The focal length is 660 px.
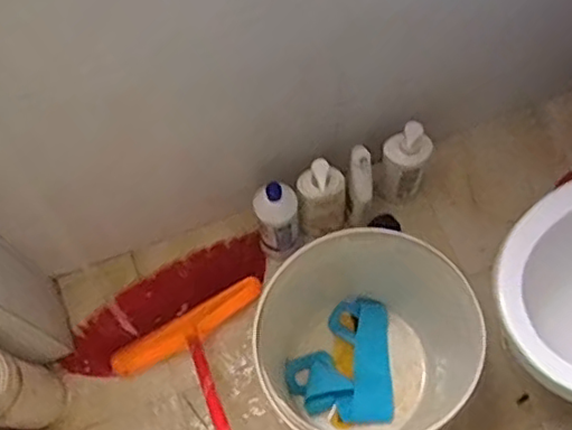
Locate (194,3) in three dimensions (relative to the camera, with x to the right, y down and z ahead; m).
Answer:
(-0.141, -0.324, 1.037)

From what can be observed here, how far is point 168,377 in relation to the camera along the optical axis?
1.207 m

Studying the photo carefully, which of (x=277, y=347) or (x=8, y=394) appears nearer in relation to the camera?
(x=8, y=394)

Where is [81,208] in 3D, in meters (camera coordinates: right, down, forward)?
(-0.366, -0.010, 1.187)

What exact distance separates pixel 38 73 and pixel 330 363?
0.705 meters

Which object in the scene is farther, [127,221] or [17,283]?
[127,221]

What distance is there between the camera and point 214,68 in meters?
1.111

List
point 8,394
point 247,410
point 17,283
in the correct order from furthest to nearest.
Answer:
point 247,410, point 17,283, point 8,394

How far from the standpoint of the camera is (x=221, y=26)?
3.482ft

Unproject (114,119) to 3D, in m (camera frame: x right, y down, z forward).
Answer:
(-0.290, -0.161, 1.134)

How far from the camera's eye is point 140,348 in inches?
47.84

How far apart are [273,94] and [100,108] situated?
0.293 meters

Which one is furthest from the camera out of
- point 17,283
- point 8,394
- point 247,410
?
point 247,410

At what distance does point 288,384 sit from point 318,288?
0.187 m

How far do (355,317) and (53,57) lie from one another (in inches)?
27.18

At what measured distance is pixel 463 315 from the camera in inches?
37.38

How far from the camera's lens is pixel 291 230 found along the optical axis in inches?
46.31

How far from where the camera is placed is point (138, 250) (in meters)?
1.270

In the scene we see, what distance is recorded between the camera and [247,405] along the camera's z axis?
1195 millimetres

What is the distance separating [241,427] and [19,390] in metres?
0.390

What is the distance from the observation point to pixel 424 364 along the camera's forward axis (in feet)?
3.866

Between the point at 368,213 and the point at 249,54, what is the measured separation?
0.357m
